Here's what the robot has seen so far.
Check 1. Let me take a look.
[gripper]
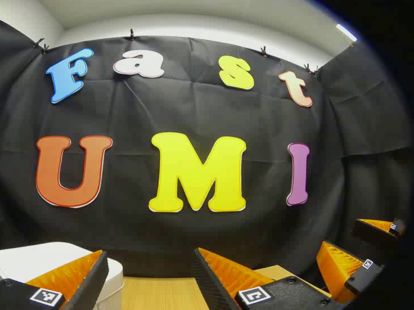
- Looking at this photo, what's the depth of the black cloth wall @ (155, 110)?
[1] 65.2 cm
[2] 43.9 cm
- 1
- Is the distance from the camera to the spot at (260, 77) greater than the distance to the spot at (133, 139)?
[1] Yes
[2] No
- 1
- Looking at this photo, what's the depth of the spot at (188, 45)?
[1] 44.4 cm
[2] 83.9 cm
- 2
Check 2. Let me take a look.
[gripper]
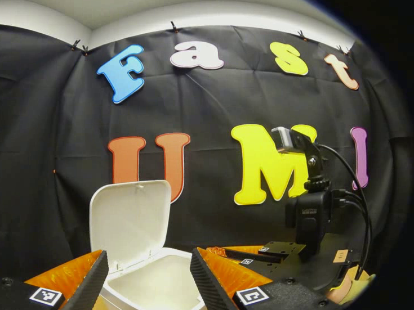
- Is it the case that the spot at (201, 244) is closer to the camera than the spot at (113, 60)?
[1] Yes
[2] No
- 1
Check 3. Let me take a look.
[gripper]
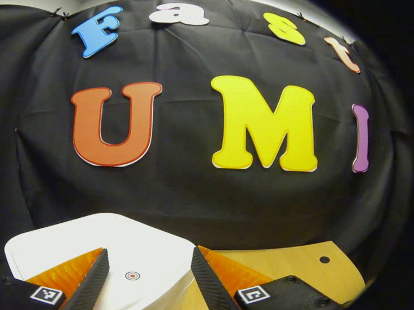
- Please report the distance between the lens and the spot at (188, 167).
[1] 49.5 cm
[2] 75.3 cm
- 1
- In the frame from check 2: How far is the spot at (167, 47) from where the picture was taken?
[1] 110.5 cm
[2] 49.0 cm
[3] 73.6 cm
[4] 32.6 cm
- 3
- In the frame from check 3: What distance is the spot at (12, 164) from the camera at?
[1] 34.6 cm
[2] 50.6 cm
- 1
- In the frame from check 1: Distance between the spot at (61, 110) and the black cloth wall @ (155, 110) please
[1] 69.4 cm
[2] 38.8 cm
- 2
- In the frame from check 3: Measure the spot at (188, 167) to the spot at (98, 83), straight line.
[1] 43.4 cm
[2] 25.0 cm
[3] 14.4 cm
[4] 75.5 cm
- 1
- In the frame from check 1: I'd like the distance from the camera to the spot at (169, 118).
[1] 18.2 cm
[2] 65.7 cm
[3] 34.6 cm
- 2
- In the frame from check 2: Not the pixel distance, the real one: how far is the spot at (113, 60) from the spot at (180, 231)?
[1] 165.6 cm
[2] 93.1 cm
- 2
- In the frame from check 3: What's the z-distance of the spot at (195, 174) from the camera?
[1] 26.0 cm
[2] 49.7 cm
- 2
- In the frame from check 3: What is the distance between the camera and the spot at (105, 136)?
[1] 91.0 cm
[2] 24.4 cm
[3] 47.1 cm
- 3
